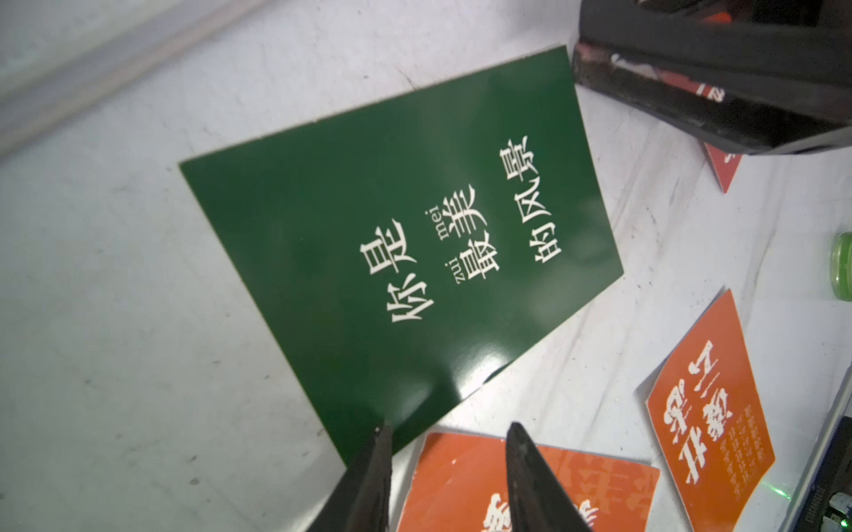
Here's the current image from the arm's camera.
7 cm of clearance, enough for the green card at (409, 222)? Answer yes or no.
no
